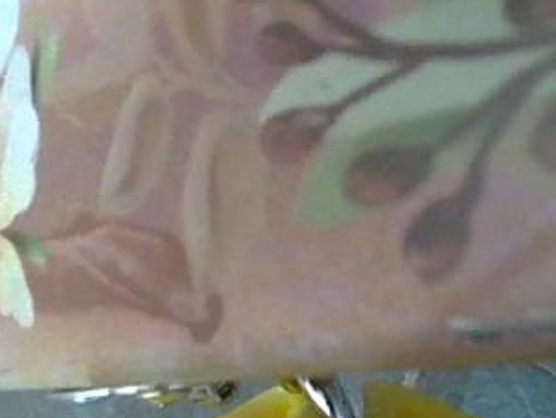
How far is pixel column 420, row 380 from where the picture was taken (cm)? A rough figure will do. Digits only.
15
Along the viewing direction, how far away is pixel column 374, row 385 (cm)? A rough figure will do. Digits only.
9
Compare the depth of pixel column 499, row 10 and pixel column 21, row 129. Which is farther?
pixel column 21, row 129
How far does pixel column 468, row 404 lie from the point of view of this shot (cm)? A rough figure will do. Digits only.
14
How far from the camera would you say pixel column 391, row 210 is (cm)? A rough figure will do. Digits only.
4
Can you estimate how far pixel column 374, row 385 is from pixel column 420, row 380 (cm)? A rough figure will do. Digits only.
7
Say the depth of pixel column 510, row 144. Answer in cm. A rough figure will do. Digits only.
4
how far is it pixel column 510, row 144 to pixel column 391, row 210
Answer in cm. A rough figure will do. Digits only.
1
